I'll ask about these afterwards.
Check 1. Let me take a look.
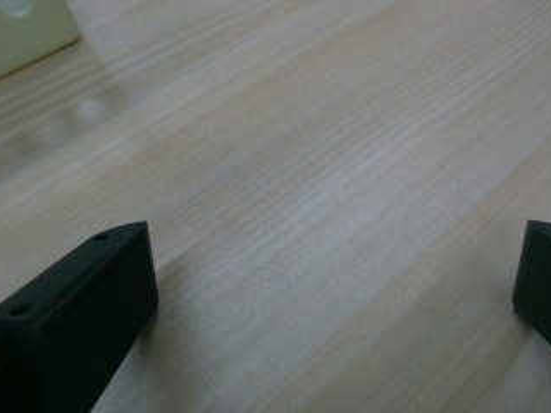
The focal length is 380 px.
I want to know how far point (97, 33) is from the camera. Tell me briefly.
Looks like 153 millimetres.
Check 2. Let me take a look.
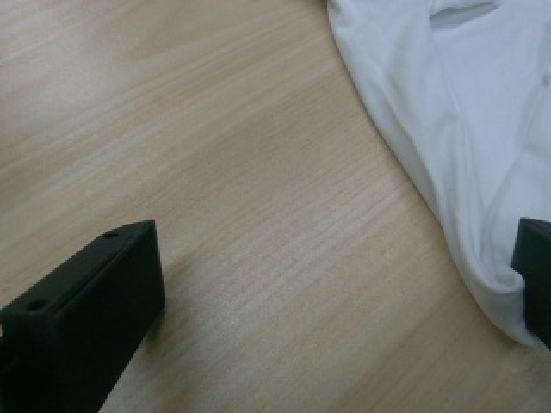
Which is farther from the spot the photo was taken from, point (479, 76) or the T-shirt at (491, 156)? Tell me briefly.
Point (479, 76) is the farther one.
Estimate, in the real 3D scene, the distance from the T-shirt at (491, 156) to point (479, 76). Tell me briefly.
approx 44 millimetres
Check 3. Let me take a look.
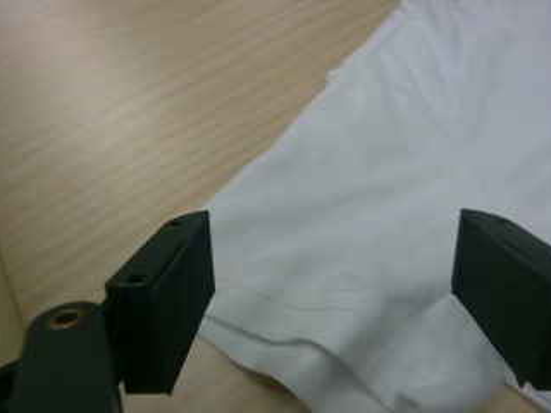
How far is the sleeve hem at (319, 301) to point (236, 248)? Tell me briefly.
It comes to 38 millimetres.
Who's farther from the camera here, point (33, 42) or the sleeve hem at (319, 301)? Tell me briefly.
Point (33, 42) sits farther back.
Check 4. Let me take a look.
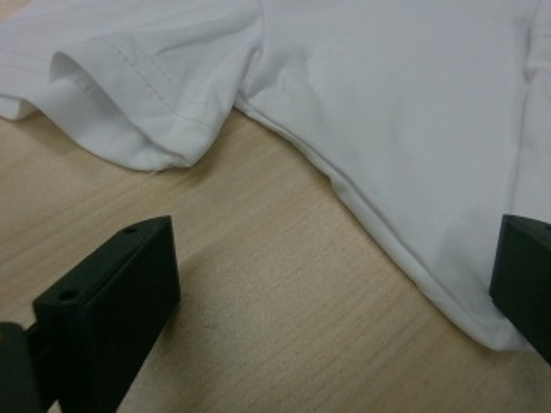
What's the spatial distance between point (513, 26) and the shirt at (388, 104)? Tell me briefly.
Best guess: 77 millimetres.
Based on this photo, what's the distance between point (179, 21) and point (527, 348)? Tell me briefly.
About 169 millimetres apart.
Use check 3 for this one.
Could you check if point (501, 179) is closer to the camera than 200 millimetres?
yes
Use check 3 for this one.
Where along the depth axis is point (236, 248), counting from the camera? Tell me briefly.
Looks like 146 millimetres.
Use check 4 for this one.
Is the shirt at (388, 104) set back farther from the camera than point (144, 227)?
yes
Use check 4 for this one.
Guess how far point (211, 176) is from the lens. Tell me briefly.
Approximately 127 millimetres.
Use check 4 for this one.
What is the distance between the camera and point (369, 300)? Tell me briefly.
104 millimetres from the camera.
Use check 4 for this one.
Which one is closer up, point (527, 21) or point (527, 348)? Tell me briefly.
It's point (527, 348).
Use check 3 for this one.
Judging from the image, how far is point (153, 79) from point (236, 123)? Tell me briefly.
60 millimetres or so.
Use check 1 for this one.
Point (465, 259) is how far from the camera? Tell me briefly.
It's about 102 millimetres away.
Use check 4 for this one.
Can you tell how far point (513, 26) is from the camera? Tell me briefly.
About 156 millimetres.
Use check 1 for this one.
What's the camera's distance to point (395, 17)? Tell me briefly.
I'd estimate 149 millimetres.
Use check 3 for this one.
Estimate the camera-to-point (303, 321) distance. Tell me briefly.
Looks like 127 millimetres.
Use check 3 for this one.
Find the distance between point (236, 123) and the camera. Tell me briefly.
183 millimetres, roughly.
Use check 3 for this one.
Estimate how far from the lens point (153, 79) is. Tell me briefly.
Roughly 207 millimetres from the viewpoint.
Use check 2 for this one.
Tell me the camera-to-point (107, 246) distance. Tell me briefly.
Maybe 75 millimetres.
